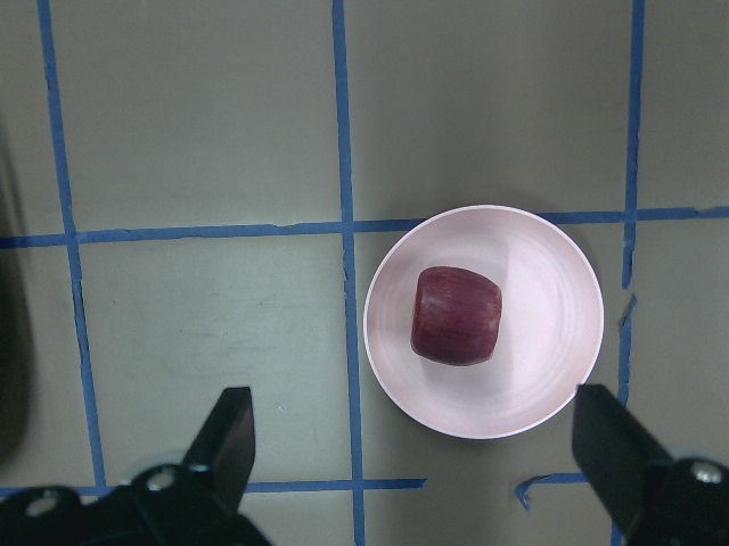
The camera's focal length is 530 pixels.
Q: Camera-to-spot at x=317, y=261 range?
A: about 46.3 cm
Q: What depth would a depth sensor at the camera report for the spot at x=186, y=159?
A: about 45.1 cm
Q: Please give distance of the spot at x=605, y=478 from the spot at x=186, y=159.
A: about 41.6 cm
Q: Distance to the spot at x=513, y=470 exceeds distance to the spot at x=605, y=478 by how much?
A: about 36.6 cm
